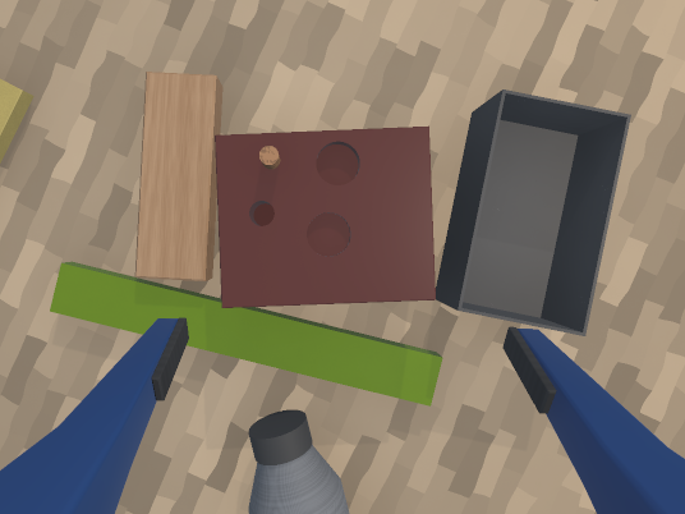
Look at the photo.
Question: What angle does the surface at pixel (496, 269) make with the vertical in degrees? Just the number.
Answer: 90

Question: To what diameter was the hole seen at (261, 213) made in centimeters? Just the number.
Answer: 1

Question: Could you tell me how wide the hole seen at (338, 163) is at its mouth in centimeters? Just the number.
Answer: 2

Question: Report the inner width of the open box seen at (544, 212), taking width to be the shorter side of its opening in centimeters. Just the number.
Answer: 6

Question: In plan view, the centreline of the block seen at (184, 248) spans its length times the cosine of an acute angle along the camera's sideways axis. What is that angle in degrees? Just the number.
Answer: 87

